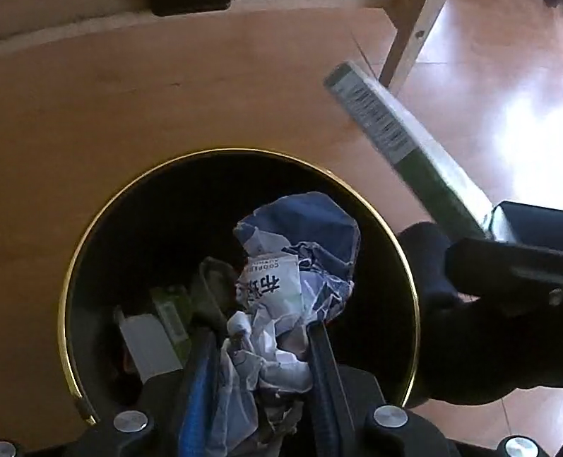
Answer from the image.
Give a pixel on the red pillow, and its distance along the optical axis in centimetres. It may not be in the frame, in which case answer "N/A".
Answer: N/A
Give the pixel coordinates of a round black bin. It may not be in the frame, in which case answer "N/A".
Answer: (x=86, y=267)
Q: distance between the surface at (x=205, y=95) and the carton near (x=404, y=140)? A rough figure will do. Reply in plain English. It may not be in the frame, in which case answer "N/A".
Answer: In the real scene, the surface at (x=205, y=95) and the carton near (x=404, y=140) are separated by 52 cm, point to point.
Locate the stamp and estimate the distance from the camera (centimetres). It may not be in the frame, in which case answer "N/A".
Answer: N/A
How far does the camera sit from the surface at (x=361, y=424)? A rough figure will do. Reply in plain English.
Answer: Relative to the camera, the surface at (x=361, y=424) sits at a depth of 8 cm.
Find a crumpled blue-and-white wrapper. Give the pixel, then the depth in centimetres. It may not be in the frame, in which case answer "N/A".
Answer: (x=284, y=309), 11 cm
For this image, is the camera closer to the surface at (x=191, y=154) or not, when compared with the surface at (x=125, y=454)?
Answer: nope
